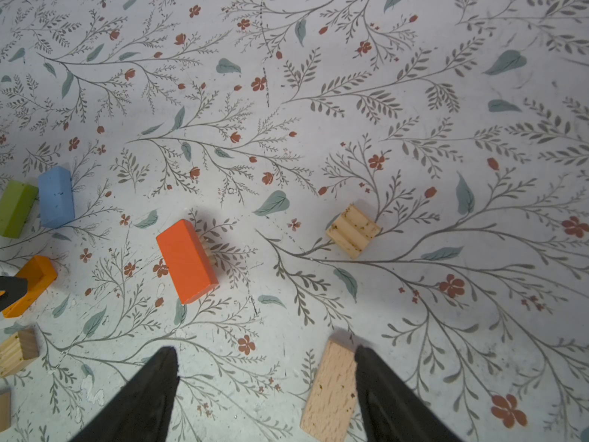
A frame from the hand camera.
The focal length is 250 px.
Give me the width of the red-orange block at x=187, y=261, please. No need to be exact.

about 3 cm

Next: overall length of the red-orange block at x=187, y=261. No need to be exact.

about 6 cm

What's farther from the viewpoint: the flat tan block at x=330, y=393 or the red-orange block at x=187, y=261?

the red-orange block

